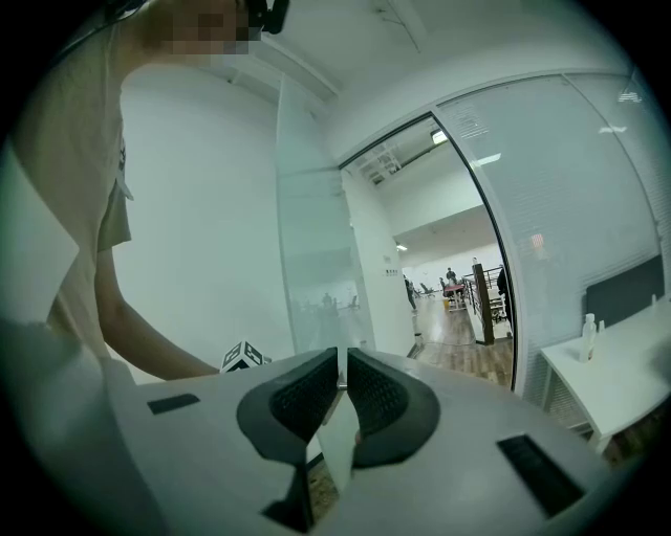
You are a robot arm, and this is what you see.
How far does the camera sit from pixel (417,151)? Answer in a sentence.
Along the camera's viewing axis, pixel (417,151) is 223.5 cm out.
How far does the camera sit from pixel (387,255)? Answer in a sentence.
Along the camera's viewing axis, pixel (387,255) is 240.0 cm out.
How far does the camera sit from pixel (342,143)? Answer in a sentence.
Along the camera's viewing axis, pixel (342,143) is 116.6 cm out.
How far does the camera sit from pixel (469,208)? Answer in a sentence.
Along the camera's viewing axis, pixel (469,208) is 191.5 cm out.
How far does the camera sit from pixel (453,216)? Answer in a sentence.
Along the camera's viewing axis, pixel (453,216) is 211.9 cm out.
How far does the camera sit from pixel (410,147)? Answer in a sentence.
Along the camera's viewing axis, pixel (410,147) is 214.0 cm out.
